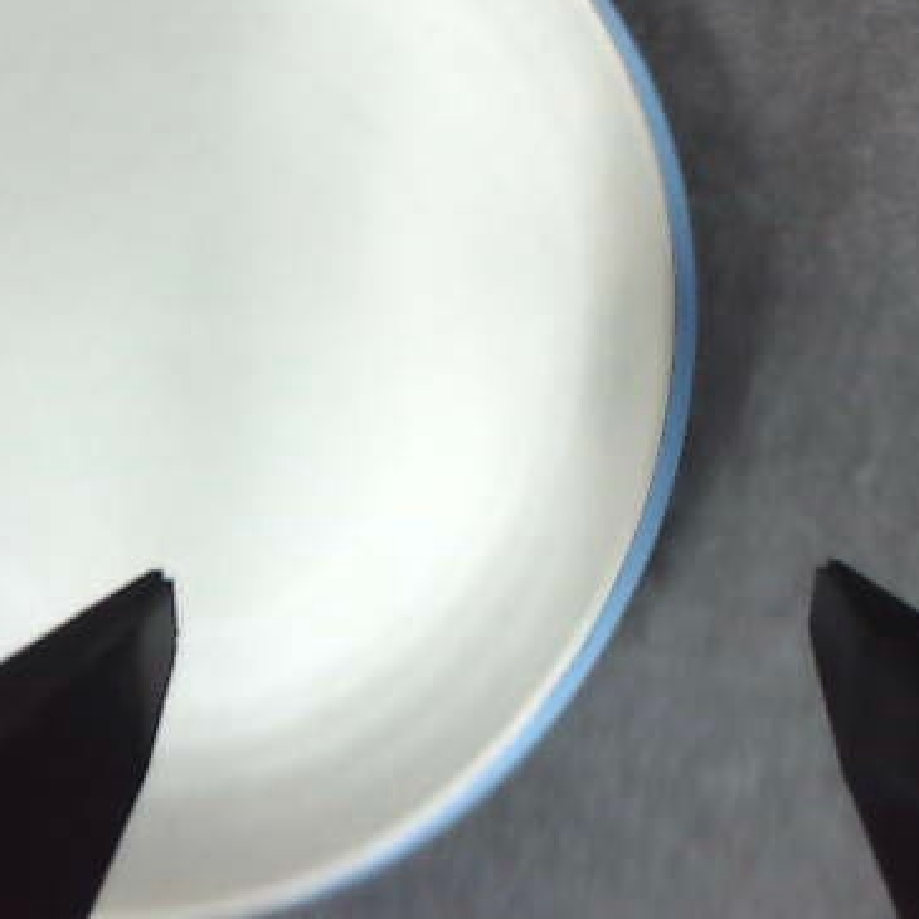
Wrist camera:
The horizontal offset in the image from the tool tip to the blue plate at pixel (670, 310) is 1 inch to the right.
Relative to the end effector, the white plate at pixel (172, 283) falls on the left.
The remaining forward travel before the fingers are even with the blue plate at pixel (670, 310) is 3 inches.
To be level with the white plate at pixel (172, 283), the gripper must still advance 5 inches.
